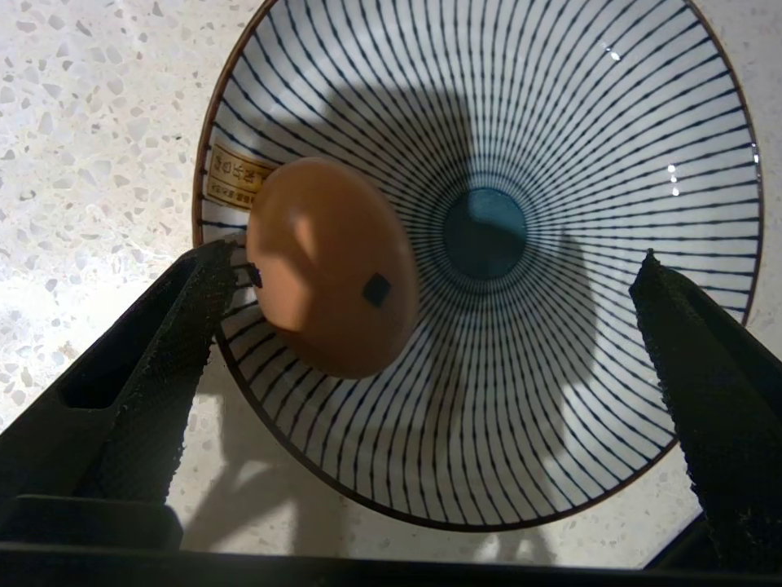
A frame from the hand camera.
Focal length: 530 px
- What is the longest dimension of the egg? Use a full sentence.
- From one end to the other, the egg is roughly 0.055 m.
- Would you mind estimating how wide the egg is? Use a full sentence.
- In reality, the egg is 0.037 m wide.
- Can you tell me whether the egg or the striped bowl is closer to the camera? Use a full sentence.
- The nearer to the camera, of the egg and the striped bowl, is the egg.
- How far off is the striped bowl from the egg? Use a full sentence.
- distance from the egg to the striped bowl is roughly 0.112 m
